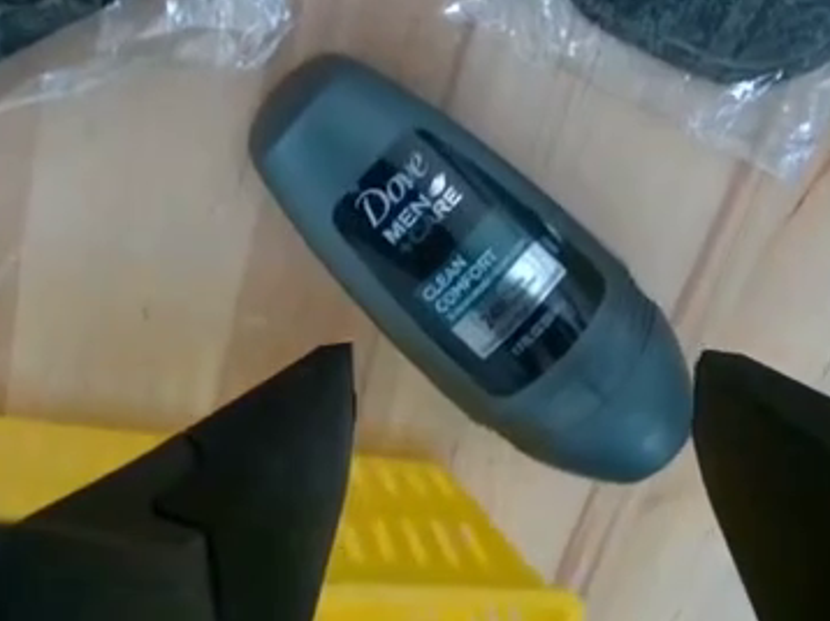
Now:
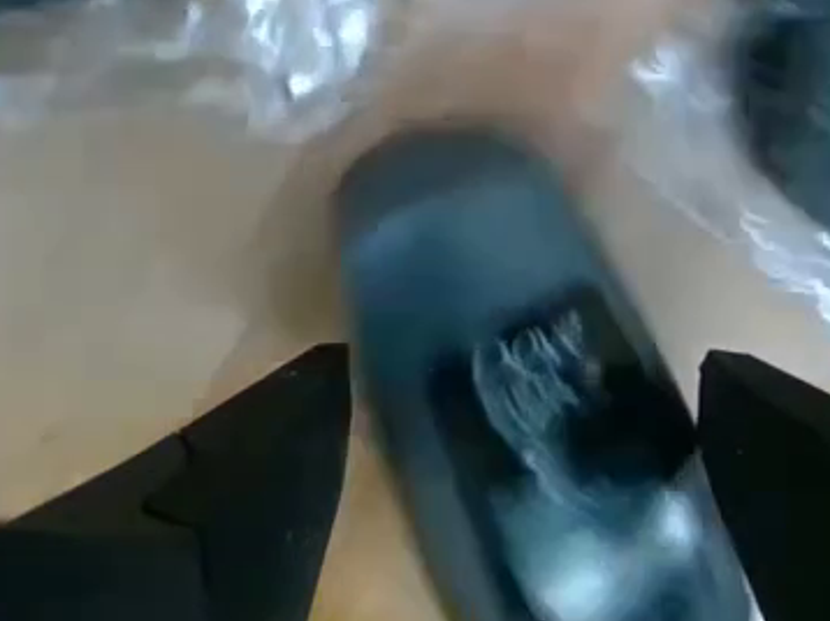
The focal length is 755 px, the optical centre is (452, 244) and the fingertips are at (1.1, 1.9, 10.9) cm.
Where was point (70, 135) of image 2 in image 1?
[114, 96]
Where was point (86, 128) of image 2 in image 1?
[123, 90]
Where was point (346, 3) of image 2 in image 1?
out of view
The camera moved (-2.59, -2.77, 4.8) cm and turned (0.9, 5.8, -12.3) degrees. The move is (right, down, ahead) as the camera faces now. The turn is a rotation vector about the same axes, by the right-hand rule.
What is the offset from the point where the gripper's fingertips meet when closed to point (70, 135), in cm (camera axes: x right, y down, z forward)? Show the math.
Match in image 1: (114, 96)
Lens distortion: small
Corrected for the turn = (114, 96) rotated by (-0.9, -5.8, 12.3) degrees = (61, 21)
Disparity in y = 21 - 135 = -114 px
Pixels from centre = 21 - 244 = -223 px
Depth = (focal length × move down - pixels from centre × move ahead) / disparity = (755 × (-2.77) - (-223) × 4.8) / (-114) = (-2091.35 - (-1070.4)) / (-114) = -1020.95 / (-114) = 9.0 cm
Right of the camera = (x - centre x) × depth / focal length = (70 - 452) × 9.0 / 755 = -4.6 cm
Down from the camera = (y - centre y) × depth / focal length = (135 - 244) × 9.0 / 755 = -1.3 cm
Offset = (right, down, depth) - fingertips = (-4.6, -1.3, 9.0) - (1.1, 1.9, 10.9) = (-5.7, -3.2, -1.9) cm
Between the fingers? no
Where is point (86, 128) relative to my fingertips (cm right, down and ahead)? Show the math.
Match in image 1: (123, 90)
Lens distortion: small
Corrected for the turn = (123, 90) rotated by (-0.9, -5.8, 12.3) degrees = (72, 17)
Disparity in y = 17 - 128 = -111 px
Pixels from centre = 17 - 244 = -227 px
Depth = (focal length × move down - pixels from centre × move ahead) / disparity = (755 × (-2.77) - (-227) × 4.8) / (-111) = (-2091.35 - (-1089.6)) / (-111) = -1001.75 / (-111) = 9.0 cm
Right of the camera = (x - centre x) × depth / focal length = (86 - 452) × 9.0 / 755 = -4.4 cm
Down from the camera = (y - centre y) × depth / focal length = (128 - 244) × 9.0 / 755 = -1.4 cm
Offset = (right, down, depth) - fingertips = (-4.4, -1.4, 9.0) - (1.1, 1.9, 10.9) = (-5.5, -3.3, -1.9) cm
Between the fingers? no
